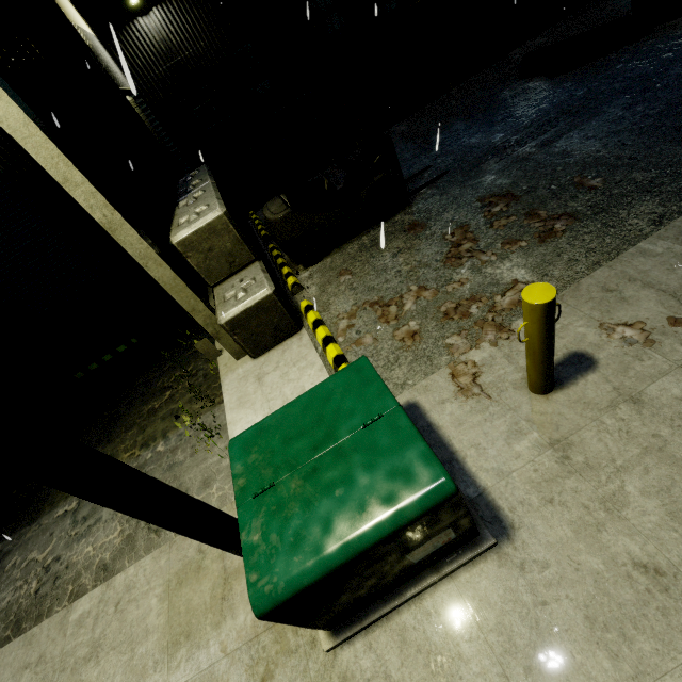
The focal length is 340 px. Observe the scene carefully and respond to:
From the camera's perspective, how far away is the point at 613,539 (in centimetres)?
231

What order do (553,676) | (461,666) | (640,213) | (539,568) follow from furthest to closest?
1. (640,213)
2. (539,568)
3. (461,666)
4. (553,676)

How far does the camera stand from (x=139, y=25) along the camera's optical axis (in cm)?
1136

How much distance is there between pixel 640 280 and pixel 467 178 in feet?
12.9

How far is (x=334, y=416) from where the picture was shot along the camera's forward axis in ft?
8.38

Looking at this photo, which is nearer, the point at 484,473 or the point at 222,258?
the point at 484,473

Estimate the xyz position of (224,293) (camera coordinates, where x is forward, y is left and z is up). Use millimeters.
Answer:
(5445, 1863, 757)

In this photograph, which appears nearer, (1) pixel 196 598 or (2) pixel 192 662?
(2) pixel 192 662

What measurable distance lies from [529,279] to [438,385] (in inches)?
74.9

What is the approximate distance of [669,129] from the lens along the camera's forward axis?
5.01 meters

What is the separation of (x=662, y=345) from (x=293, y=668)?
401cm

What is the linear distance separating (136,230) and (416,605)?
15.9 ft

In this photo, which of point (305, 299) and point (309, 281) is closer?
point (305, 299)

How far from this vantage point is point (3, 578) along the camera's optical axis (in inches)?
206

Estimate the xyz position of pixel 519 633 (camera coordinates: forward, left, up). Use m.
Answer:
(2.20, -1.15, -1.89)

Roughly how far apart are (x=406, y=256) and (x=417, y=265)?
1.23 ft

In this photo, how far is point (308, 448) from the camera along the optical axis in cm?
246

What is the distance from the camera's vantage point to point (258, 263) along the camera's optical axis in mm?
5660

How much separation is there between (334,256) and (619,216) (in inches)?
169

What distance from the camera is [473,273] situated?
15.5 ft

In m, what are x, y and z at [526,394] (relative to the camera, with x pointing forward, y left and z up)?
(3.19, -1.74, -0.50)

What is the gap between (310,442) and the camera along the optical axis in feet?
8.16

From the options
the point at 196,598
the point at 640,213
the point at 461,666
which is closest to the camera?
the point at 461,666
